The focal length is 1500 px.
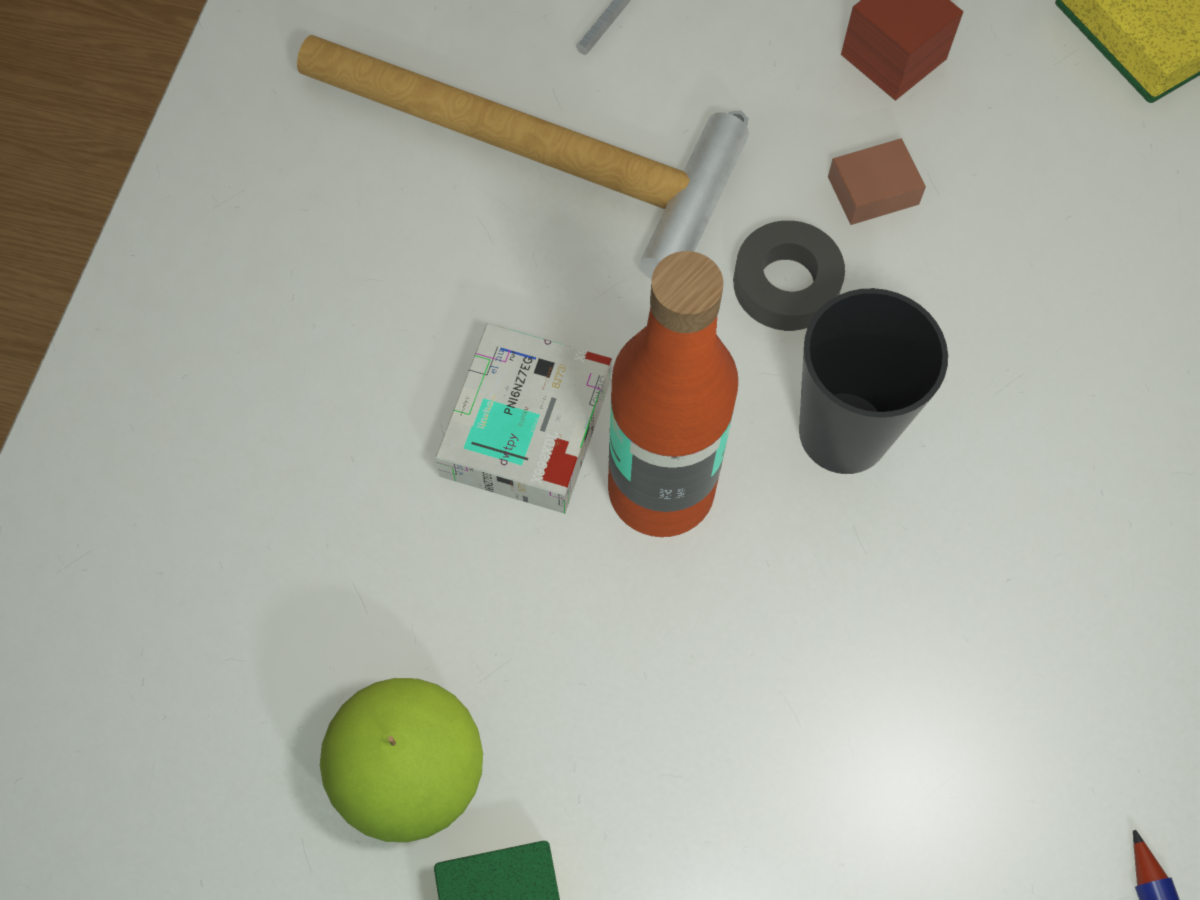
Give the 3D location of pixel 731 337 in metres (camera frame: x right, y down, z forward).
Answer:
(0.077, -0.065, 0.872)

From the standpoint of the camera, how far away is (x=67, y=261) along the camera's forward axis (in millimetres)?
1905

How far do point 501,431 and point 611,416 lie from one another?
0.100 metres

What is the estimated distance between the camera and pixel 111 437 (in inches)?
33.23

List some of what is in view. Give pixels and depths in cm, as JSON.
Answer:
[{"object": "box", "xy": [524, 418], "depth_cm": 81.9}]

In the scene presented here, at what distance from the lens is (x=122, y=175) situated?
6.415ft

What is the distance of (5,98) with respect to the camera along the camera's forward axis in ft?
6.564

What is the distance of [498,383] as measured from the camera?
82.7cm

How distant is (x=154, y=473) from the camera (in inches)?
32.91

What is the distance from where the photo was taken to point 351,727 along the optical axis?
713 mm

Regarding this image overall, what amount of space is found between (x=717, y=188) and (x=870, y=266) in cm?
10.2

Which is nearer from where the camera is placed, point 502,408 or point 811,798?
point 811,798

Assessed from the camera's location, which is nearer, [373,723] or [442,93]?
[373,723]

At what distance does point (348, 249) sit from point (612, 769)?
34.6 cm

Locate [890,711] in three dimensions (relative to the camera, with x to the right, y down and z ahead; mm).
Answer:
(153, 137, 787)

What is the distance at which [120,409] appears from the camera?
851 millimetres

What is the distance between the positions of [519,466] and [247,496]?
155 mm

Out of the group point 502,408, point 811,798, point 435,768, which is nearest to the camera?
point 435,768
